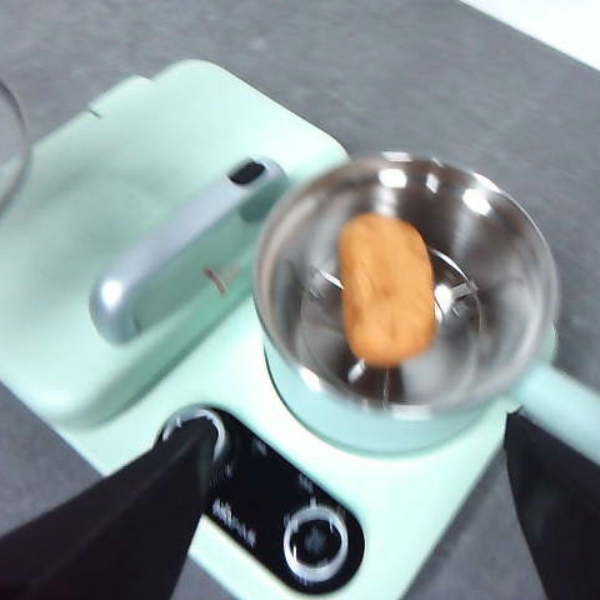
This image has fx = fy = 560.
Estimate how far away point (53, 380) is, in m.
0.310
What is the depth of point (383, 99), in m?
0.570
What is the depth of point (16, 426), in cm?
38.4
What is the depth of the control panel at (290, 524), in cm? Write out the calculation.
Physical size: about 9.4 cm
Opposite edges: (219, 467), (353, 576)
Size in the image = sqrt((353 - 219)^2 + (576 - 467)^2) = 173 px
Depth = focal length * physical size / size in the image = 560 * 9.4 / 173 = 30.4 cm
